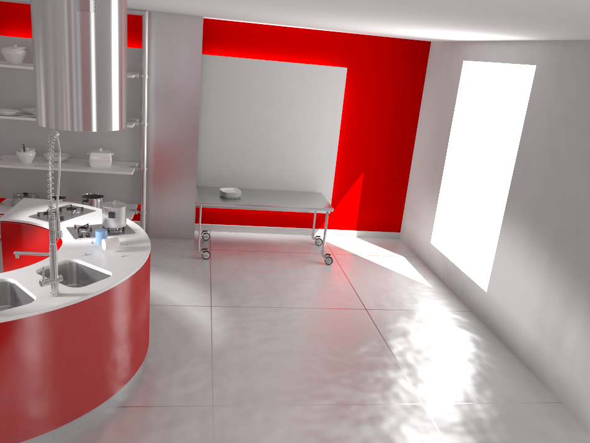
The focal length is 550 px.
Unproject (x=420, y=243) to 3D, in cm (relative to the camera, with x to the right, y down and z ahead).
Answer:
(157, 27, 692)

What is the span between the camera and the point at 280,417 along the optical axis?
12.0 feet

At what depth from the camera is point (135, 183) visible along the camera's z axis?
258 inches

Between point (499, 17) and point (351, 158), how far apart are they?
4.19 meters

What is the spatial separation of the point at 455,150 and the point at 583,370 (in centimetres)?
302

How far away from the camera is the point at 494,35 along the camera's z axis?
4.50 m

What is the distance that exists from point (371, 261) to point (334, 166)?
1.26 metres

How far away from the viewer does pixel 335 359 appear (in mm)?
4429

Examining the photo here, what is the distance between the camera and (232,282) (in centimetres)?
568

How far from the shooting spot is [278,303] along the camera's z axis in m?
5.30

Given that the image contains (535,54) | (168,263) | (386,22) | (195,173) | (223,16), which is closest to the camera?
(386,22)

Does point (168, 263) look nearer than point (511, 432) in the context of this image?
No

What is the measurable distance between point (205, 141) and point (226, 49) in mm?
1124

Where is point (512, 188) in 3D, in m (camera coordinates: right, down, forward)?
(1.94, -0.30, 4.94)

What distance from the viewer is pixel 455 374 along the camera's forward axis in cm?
438

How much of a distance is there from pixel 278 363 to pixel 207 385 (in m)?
0.63

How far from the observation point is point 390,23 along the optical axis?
4.33 m

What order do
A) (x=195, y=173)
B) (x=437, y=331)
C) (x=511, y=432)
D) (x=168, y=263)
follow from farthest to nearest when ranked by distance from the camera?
(x=195, y=173) → (x=168, y=263) → (x=437, y=331) → (x=511, y=432)

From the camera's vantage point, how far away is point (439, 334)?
5.01 m

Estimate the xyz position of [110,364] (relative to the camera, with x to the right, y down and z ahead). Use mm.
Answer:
(-1170, 907, 3459)

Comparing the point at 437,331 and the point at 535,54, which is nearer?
the point at 535,54

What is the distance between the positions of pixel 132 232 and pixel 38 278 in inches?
40.1

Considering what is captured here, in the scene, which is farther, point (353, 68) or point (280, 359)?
point (353, 68)
